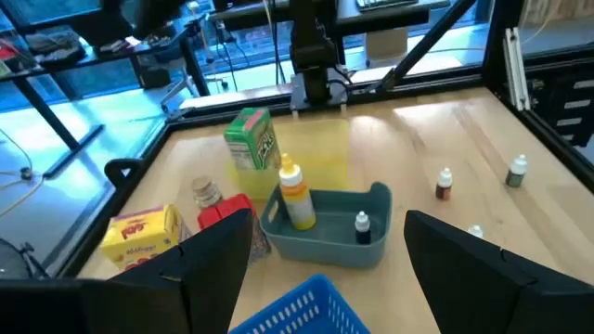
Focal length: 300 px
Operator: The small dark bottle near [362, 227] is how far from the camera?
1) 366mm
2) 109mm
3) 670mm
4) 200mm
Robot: 1
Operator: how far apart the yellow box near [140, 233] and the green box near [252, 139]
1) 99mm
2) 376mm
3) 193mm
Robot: 3
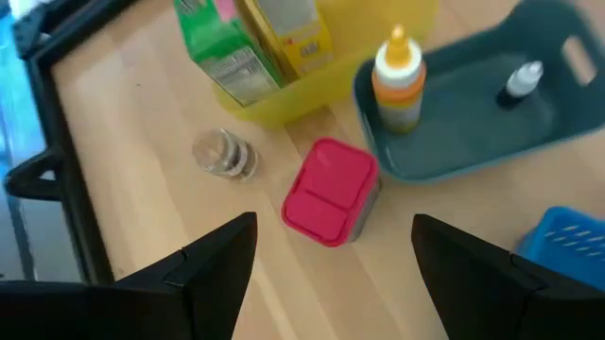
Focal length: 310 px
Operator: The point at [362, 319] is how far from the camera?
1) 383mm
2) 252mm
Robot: 2
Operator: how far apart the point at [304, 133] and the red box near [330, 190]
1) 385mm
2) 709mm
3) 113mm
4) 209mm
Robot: 3
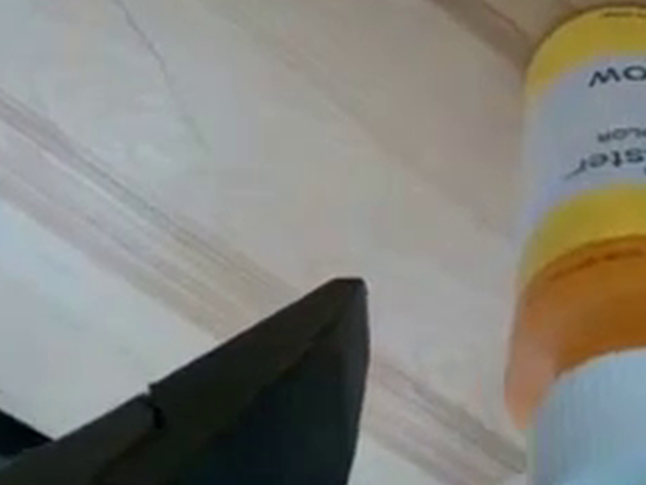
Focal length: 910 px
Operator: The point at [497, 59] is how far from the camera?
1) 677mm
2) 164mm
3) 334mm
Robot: 2
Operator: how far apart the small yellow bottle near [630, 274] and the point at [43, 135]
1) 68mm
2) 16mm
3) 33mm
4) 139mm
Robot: 4
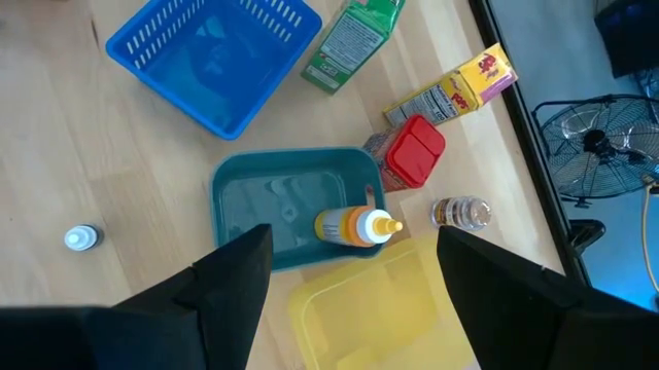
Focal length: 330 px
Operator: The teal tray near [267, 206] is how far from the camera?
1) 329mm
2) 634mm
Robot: 1
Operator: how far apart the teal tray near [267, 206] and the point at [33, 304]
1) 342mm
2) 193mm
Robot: 2
